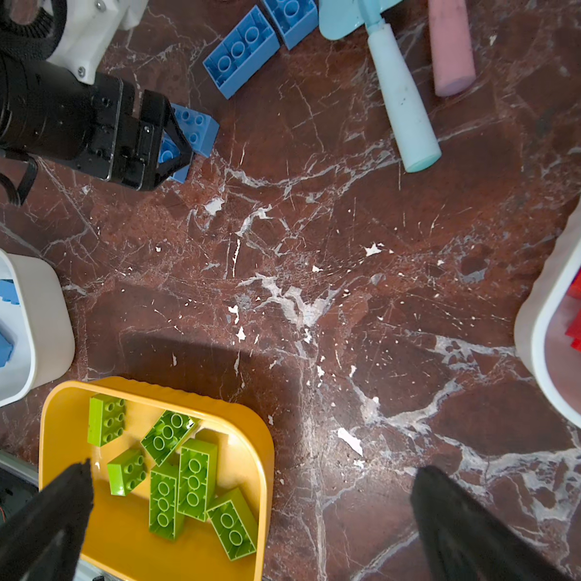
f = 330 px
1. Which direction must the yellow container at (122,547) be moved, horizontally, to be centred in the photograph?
Right
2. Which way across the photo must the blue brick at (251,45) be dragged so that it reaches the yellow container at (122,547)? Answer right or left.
Left
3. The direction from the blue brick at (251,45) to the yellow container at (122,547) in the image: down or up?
Down
